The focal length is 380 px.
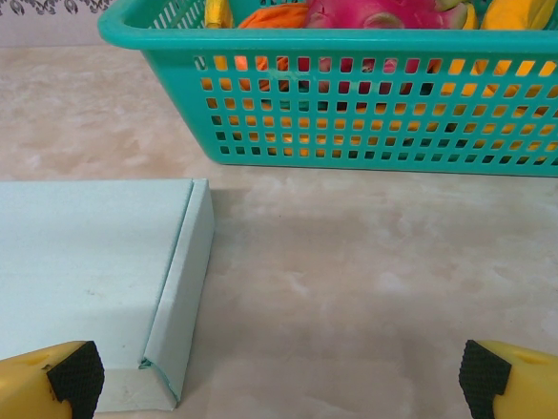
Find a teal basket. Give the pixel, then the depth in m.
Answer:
(357, 43), 0.165 m

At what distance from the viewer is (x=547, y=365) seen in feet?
0.240

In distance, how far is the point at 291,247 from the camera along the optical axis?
0.218 m

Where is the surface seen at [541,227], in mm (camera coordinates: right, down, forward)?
(157, 11, 221)

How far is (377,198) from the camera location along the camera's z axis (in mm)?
243

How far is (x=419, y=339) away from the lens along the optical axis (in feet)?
0.579

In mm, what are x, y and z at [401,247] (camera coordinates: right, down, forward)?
(70, 22, 215)

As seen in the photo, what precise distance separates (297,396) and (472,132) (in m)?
0.174

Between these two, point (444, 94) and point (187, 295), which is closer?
point (187, 295)

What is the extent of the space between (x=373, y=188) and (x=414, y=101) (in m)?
0.066

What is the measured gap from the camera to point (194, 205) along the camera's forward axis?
186 mm

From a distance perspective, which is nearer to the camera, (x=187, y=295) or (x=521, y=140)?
(x=187, y=295)

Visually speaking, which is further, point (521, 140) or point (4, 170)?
point (4, 170)

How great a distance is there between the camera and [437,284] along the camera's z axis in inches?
7.74

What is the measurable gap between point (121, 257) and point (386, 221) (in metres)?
0.151

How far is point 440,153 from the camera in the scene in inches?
9.33

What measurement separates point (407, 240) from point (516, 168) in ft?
0.313

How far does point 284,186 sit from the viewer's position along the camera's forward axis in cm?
25.5

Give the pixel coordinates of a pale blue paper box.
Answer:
(71, 273)
